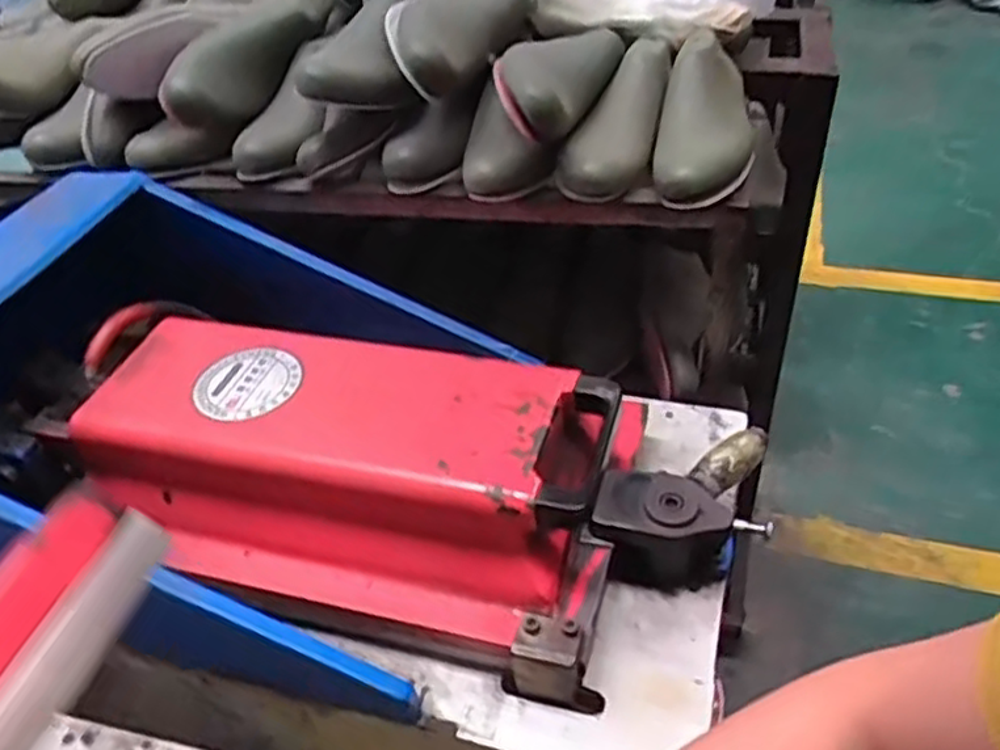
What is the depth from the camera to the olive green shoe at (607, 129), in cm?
81.4
